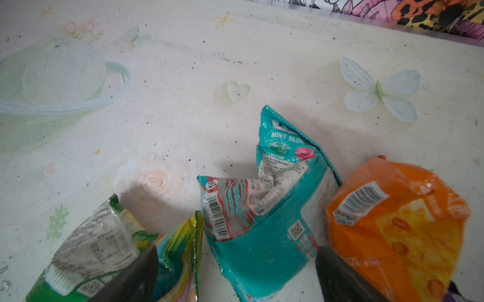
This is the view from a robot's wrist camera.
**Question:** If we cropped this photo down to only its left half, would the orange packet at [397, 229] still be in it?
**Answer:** no

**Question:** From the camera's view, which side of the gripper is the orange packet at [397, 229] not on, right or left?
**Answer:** left

